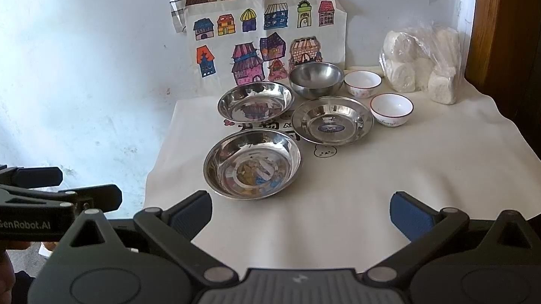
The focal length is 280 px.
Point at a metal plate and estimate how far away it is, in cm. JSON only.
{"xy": [334, 120], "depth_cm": 56.3}
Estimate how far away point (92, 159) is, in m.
0.737
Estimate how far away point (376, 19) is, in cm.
63.1
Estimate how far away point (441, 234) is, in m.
0.069
